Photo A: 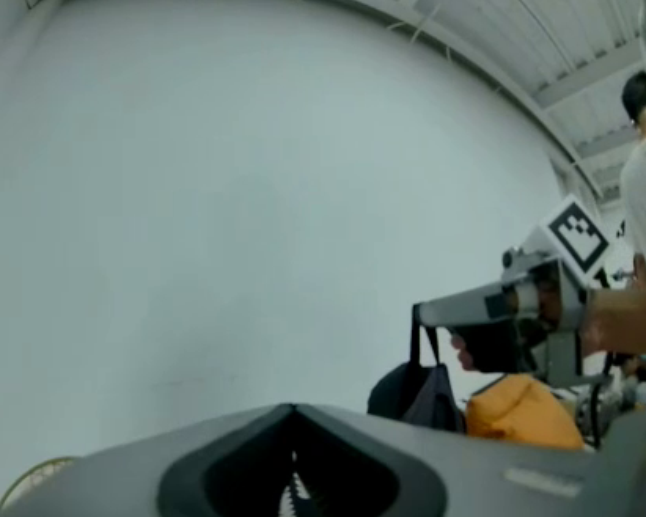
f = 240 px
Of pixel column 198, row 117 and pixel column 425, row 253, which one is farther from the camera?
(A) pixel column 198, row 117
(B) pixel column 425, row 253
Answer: B
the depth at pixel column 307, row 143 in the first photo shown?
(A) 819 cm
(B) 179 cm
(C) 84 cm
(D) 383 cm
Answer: C
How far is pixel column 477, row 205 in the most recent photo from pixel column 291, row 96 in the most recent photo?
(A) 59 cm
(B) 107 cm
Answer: B
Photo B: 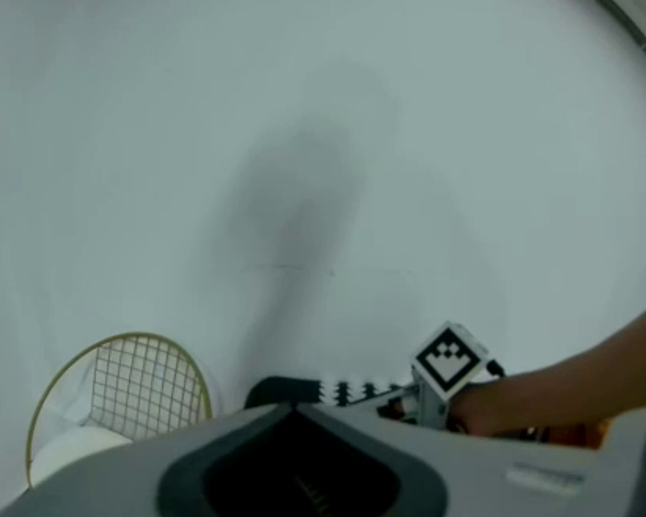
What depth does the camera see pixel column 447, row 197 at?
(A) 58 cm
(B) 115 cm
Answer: A
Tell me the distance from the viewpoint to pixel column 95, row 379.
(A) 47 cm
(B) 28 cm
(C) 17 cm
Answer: A
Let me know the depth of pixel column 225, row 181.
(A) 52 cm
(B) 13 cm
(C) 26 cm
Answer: A
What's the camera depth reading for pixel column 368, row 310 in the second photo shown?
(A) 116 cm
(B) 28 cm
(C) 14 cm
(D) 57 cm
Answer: D
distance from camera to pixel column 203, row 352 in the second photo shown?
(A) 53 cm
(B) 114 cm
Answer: A
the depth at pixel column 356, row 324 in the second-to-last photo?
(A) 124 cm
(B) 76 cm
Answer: B
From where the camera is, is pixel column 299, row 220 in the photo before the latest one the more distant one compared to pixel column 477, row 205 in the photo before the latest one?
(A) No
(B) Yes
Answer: A
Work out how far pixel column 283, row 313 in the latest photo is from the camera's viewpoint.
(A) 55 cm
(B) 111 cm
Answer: A
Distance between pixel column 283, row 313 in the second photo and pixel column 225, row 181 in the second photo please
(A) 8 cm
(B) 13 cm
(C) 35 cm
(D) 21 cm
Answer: C
